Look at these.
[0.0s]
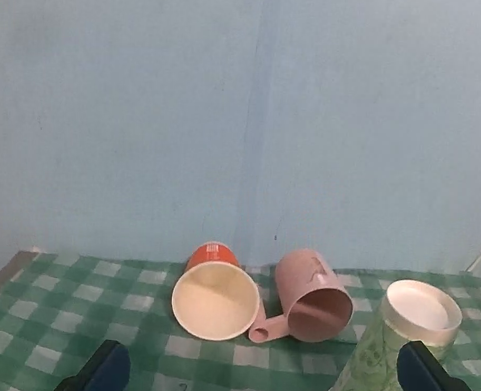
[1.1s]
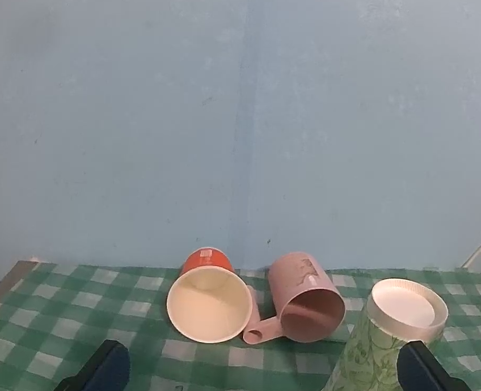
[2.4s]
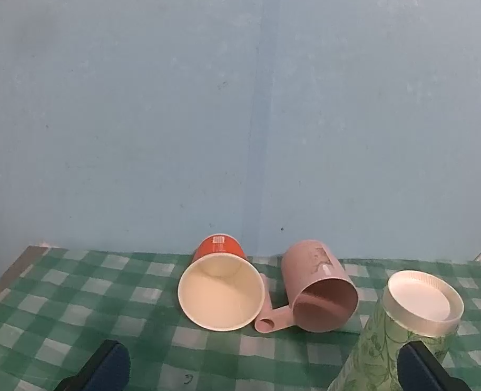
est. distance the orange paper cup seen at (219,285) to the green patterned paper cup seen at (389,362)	21.9cm.
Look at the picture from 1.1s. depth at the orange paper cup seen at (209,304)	35.9cm.
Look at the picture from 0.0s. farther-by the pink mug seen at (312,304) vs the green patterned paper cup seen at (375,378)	16.4cm.
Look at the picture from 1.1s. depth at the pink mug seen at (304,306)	34.7cm.
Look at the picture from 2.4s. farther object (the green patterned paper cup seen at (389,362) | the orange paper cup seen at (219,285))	The orange paper cup.
